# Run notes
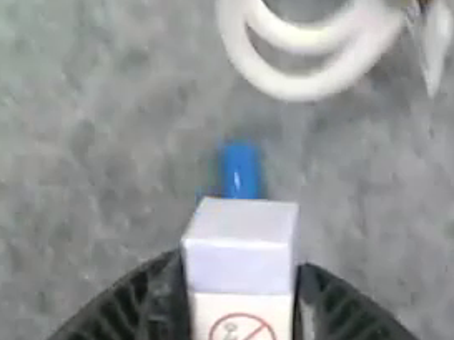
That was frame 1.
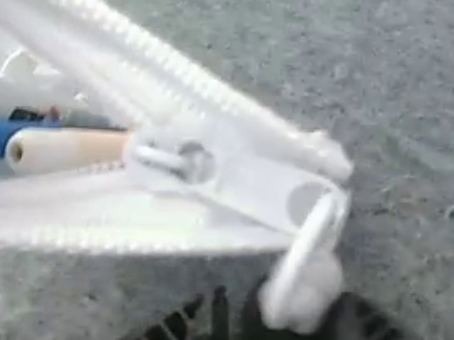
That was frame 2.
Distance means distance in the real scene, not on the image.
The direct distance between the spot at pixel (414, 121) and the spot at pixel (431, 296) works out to 0.080 metres.
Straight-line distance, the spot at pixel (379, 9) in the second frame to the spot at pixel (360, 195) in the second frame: 0.108 metres.
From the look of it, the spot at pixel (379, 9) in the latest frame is 0.351 metres from the camera.
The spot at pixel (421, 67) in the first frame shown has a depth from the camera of 0.210 metres.
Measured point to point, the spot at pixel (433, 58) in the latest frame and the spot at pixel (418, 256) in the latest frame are 0.104 metres apart.
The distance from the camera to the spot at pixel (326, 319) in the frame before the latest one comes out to 0.115 metres.
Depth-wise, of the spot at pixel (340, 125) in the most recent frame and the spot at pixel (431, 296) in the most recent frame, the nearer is the spot at pixel (431, 296) in the most recent frame.
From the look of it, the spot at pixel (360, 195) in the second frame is 0.288 metres from the camera.
